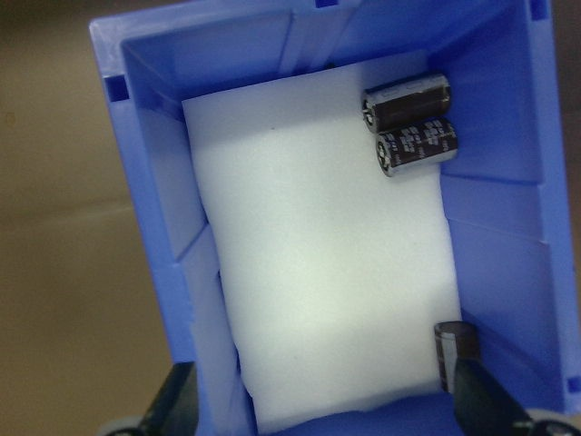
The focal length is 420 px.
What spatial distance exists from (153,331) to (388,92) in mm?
250

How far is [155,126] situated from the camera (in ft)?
0.684

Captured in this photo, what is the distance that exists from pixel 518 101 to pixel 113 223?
280mm

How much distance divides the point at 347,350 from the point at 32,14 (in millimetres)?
334

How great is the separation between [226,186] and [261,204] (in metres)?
0.028

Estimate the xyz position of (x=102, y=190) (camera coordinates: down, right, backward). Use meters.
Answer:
(-0.020, -0.144, -0.315)

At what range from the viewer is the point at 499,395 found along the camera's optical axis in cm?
11.7

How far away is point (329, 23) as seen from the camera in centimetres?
20.5

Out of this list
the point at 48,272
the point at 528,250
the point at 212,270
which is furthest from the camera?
the point at 48,272

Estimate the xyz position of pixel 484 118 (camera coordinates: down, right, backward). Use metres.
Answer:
(-0.057, 0.110, -0.243)

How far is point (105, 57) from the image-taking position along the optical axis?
17.6cm

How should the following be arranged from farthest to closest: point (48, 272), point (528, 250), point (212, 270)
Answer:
point (48, 272) → point (212, 270) → point (528, 250)

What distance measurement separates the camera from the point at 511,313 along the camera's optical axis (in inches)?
10.23

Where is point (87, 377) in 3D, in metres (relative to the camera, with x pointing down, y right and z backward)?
(0.127, -0.164, -0.333)

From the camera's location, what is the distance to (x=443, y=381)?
32.7cm

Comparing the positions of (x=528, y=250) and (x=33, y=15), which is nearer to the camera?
(x=528, y=250)

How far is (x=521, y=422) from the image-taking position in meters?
0.107

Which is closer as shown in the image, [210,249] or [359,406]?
[210,249]

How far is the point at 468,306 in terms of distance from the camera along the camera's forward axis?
12.26 inches

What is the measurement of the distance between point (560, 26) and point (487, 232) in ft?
0.626

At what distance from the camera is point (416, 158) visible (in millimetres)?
273

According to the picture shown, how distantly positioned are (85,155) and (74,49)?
7.6 cm
